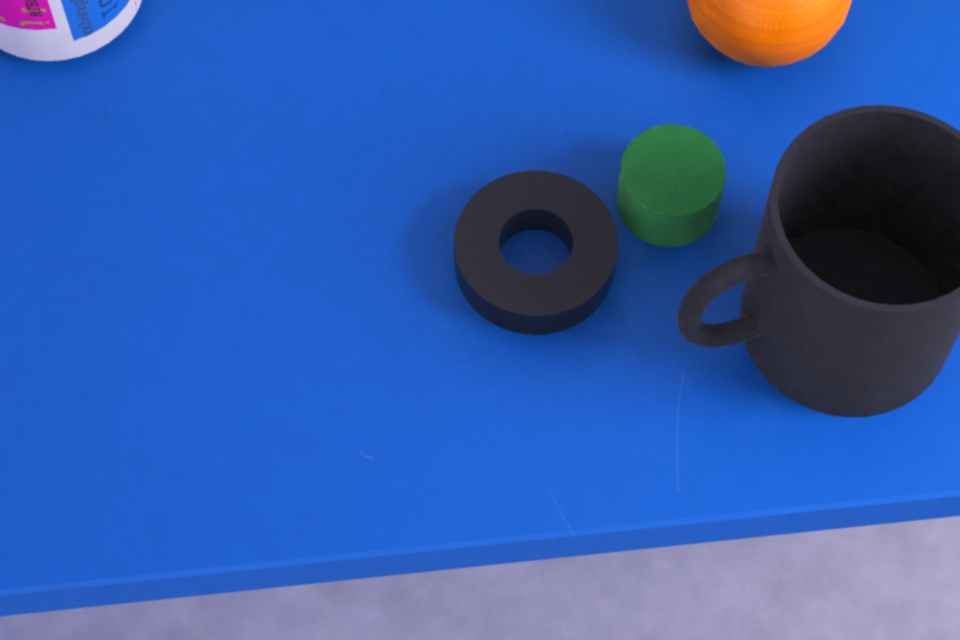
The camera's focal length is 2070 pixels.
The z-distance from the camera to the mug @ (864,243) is 36 inches.
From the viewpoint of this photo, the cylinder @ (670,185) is 35 inches away.
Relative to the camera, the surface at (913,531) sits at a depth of 73 inches.
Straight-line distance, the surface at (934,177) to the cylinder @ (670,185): 4 inches.
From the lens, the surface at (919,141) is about 33 inches away.
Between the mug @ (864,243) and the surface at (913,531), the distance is 39 inches.
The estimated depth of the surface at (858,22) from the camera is 38 inches.
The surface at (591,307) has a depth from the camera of 35 inches.
